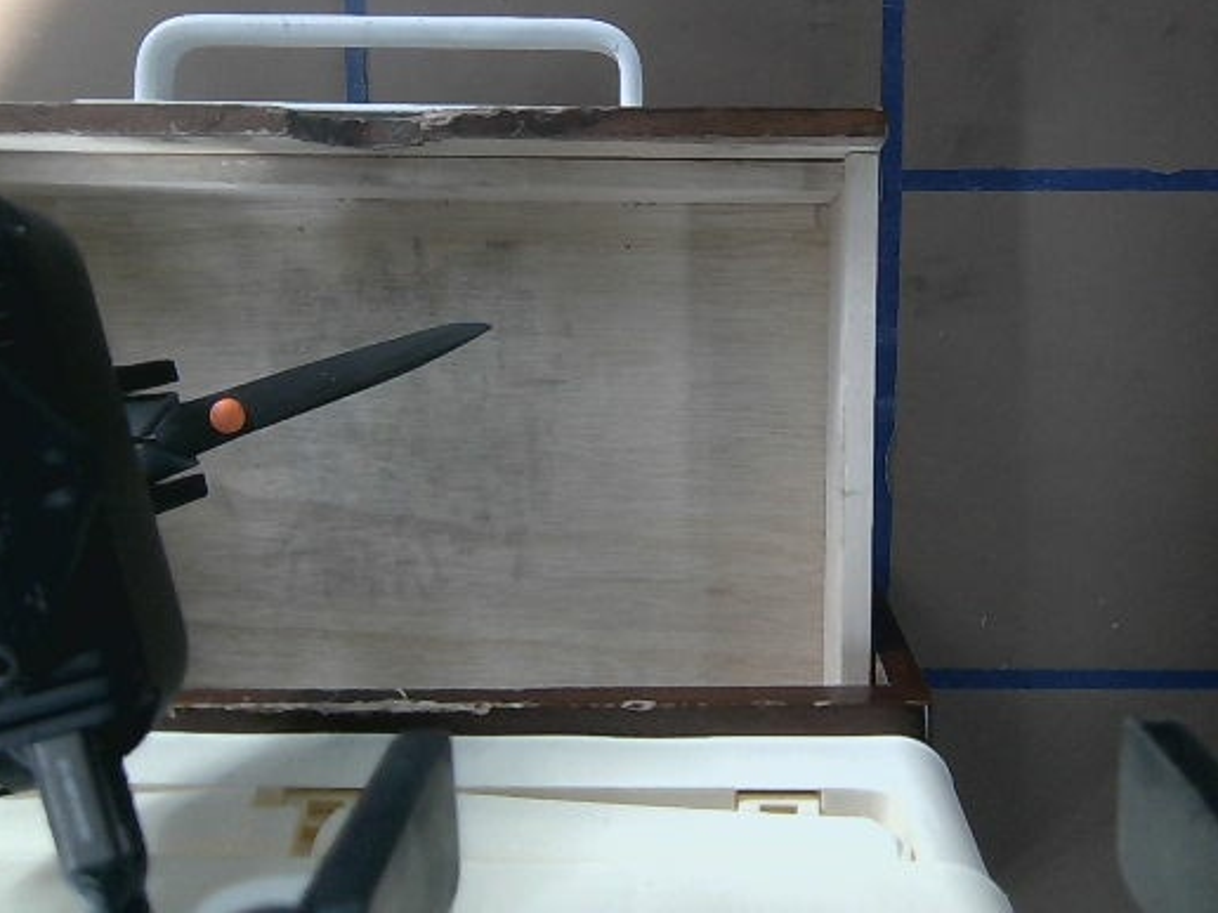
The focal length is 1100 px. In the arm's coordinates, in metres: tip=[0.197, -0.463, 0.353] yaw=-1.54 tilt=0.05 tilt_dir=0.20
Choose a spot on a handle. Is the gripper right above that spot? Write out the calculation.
Handle: at (171, 38)
Spot straight below the gripper: (744, 477)
Error right in the image: about -0.179 m
Error up in the image: about 0.151 m
Image right, in the arm's axes = (cos(yaw), sin(yaw)) = (cos(-1.54), sin(-1.54)) = (0.031, -1.000)
Image up, in the arm's axes = (-sin(yaw), cos(yaw)) = (1.000, 0.031)
Move = error right * image right + error up * image up = -0.179 * (0.031, -1.000) + 0.151 * (1.000, 0.031) = (0.145, 0.184) m
Target = tip + move = (0.197, -0.463) + (0.145, 0.184) = (0.342, -0.279) m
Length of the move = sqrt(0.145^2 + 0.184^2) = 0.234 m
Lined up (within 0.02 m)? 0.234 >= 0.02, so no
